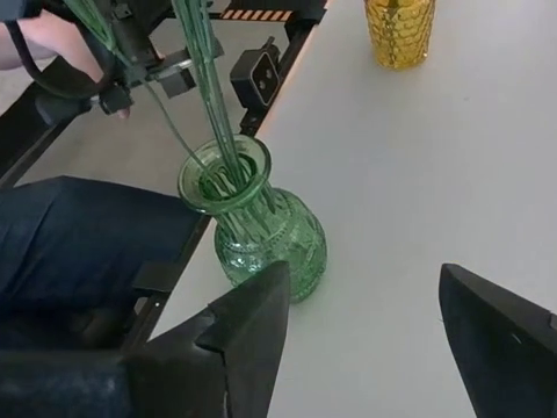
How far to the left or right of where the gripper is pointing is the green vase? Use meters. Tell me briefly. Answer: Something like 0.048 m to the left.
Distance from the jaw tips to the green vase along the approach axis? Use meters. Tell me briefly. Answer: Approx. 0.107 m.
